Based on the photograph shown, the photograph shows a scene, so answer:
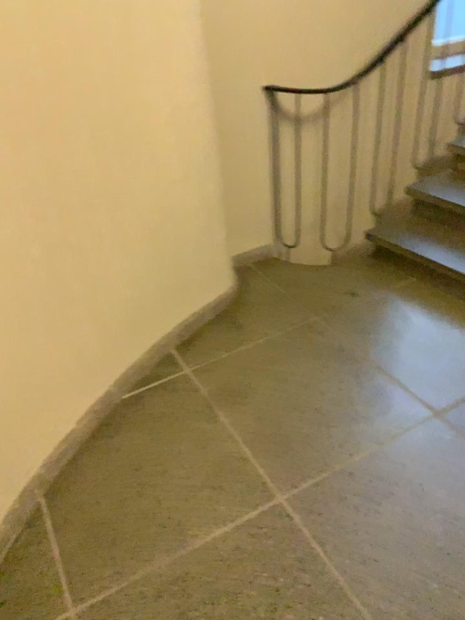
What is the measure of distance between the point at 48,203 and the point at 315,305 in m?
1.42

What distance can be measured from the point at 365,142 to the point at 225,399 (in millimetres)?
1747

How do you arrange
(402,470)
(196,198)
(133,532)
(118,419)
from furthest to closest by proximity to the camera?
(196,198)
(118,419)
(402,470)
(133,532)

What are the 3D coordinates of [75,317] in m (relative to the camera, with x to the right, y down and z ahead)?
(-0.53, 0.05, 1.73)

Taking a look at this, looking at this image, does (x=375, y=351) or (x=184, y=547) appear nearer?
(x=184, y=547)

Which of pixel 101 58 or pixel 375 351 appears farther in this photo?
pixel 375 351

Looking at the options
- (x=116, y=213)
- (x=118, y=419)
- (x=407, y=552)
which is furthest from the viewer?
(x=118, y=419)

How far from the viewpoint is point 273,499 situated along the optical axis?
64.1 inches

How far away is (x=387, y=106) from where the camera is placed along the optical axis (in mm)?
2840

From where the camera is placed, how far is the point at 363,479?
1.66 m

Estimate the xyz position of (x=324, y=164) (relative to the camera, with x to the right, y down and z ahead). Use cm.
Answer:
(51, -77, 282)

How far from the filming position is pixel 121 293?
193 cm

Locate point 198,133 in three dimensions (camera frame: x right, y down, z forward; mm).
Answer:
(-130, -673, 2021)

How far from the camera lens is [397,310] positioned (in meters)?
2.43

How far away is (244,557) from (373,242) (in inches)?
75.1

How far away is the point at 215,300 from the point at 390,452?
1.07 m

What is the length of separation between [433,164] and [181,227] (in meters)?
1.98

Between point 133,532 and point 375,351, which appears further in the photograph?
point 375,351

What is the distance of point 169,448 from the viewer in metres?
1.83

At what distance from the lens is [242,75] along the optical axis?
236 centimetres

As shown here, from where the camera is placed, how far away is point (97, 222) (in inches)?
68.3

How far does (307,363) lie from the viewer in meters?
2.16

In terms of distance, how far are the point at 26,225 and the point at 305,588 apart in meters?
1.28
